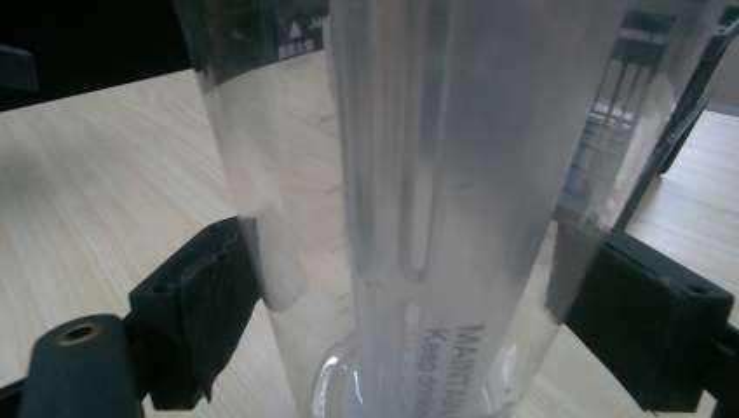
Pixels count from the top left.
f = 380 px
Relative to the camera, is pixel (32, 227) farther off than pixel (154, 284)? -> yep
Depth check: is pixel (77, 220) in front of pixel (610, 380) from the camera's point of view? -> nope
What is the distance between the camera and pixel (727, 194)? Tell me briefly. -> About 246 millimeters from the camera.
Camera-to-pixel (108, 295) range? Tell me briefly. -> About 181 millimeters.
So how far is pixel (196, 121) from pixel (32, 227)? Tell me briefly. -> That's roughly 155 millimeters.
